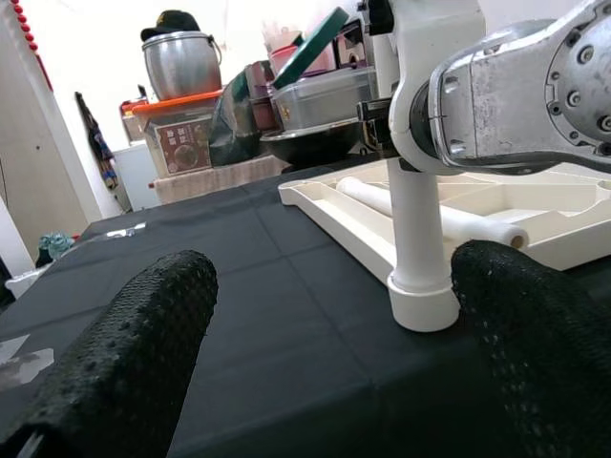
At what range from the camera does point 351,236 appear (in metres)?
0.438

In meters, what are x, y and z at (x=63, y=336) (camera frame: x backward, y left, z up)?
(-0.391, 0.251, -0.110)

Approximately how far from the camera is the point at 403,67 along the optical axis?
8.47 inches

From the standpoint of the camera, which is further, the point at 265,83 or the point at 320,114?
the point at 265,83

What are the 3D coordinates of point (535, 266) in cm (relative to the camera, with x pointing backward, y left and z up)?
(-7.8, -4.5, -0.8)

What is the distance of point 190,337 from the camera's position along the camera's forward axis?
0.265ft

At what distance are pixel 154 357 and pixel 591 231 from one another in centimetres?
36.1

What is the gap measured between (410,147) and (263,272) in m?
0.277

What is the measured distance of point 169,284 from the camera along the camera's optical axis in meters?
0.077

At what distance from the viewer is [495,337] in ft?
0.268

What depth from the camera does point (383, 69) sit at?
9.72 inches

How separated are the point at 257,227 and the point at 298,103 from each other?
21.44 inches

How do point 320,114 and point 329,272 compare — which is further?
point 320,114

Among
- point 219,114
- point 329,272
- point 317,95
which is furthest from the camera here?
point 219,114

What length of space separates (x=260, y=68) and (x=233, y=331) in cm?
124.9

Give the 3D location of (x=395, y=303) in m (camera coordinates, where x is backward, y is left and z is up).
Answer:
(-0.304, -0.067, -0.059)

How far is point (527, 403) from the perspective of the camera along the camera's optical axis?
7.1 centimetres

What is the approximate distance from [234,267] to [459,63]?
14.54 inches

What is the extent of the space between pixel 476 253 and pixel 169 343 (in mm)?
70

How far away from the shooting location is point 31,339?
393 millimetres

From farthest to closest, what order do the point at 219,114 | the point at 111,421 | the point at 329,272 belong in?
1. the point at 219,114
2. the point at 329,272
3. the point at 111,421

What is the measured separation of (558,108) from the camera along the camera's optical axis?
139mm

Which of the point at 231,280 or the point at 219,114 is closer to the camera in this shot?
the point at 231,280
